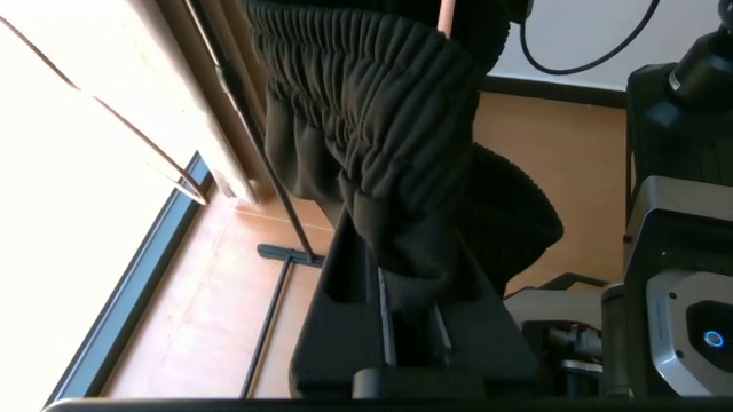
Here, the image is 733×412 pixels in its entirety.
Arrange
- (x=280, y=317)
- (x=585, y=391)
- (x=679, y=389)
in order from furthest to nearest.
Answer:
1. (x=280, y=317)
2. (x=585, y=391)
3. (x=679, y=389)

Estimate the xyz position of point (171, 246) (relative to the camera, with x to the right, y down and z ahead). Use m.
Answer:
(-0.672, 0.139, 1.298)

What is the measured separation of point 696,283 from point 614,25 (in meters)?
1.197

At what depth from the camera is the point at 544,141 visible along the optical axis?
147.4 centimetres

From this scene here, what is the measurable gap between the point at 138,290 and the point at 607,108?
1.897 m

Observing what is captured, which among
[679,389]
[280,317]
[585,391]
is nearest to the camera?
[679,389]

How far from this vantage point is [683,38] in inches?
47.41

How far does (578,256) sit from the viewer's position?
4.031 feet

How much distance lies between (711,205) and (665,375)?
0.691 ft

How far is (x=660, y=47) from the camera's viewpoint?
1248 millimetres

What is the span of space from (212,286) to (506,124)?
1282 mm

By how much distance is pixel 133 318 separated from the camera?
1179 mm

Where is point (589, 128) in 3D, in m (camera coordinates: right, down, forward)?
(0.905, -0.313, 1.483)

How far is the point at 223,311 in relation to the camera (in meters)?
1.178

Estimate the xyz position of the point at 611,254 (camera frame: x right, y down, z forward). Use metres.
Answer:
(0.815, 0.158, 1.217)

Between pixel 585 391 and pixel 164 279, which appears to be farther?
pixel 164 279

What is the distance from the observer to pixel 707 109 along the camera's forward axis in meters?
0.486

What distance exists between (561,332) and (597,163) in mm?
782

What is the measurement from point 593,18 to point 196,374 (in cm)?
171.2

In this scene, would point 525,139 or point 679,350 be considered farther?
point 525,139

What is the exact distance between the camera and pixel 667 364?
0.373 metres

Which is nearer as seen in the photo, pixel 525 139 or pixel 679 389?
pixel 679 389

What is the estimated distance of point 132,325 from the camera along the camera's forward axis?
117.8 centimetres
